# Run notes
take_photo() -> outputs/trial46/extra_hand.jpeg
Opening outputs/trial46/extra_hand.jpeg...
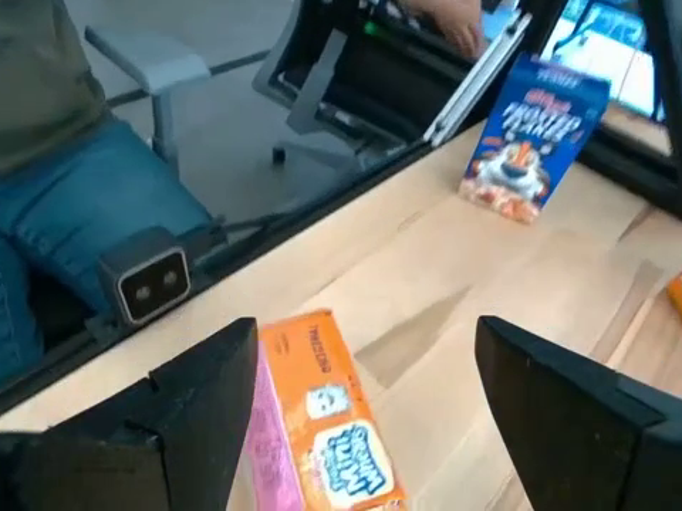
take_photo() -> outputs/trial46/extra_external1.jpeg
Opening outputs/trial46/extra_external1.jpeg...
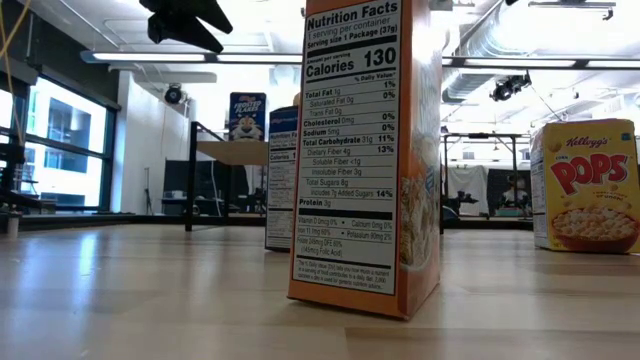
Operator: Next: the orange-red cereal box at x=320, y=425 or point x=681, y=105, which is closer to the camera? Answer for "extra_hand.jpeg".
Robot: the orange-red cereal box at x=320, y=425
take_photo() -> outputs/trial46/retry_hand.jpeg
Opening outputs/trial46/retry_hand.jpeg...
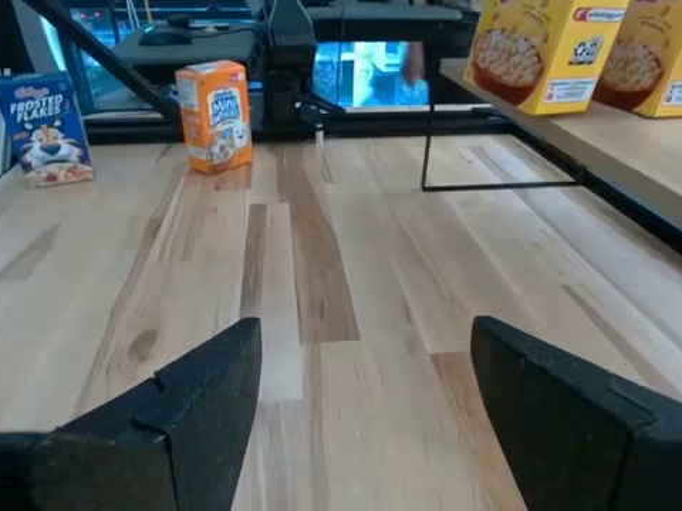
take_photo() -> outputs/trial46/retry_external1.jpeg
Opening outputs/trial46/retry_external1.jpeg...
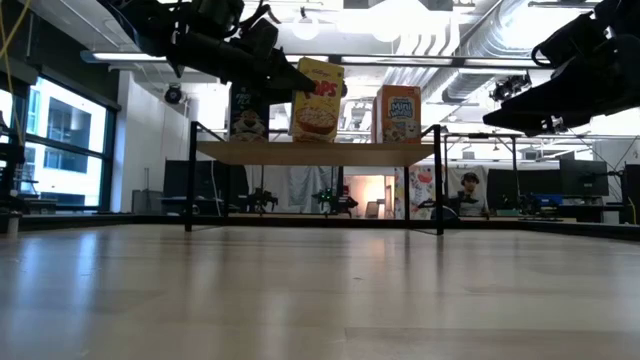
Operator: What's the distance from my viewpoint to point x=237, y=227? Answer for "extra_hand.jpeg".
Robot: about 13.1 inches
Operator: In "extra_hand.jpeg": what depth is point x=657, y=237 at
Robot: about 17.1 inches
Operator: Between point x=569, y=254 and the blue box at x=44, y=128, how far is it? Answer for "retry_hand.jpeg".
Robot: about 22.7 inches
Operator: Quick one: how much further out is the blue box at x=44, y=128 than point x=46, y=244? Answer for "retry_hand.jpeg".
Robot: about 3.2 inches
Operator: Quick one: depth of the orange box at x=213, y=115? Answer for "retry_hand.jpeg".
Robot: about 21.7 inches
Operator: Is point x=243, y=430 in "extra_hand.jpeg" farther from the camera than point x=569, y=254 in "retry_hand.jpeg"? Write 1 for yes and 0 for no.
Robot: 0
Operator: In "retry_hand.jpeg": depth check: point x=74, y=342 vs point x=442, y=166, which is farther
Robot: point x=442, y=166
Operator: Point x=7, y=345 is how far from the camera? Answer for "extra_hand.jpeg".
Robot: about 19.6 inches
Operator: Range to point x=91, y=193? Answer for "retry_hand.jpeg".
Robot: about 20.8 inches
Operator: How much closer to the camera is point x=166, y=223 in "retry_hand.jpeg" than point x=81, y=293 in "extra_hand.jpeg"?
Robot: 4.3 inches
